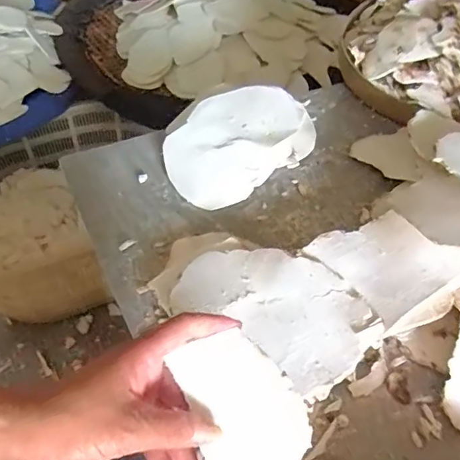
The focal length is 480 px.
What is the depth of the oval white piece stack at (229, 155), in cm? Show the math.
Edges: (174, 188), (300, 102)
Real size ~ 19.8 cm
Size in the image = sqrt((300 - 174)**2 + (188 - 102)**2) = 153 px
Depth = focal length * real size / size in the image = 480 * 19.8 / 153 = 62.1 cm
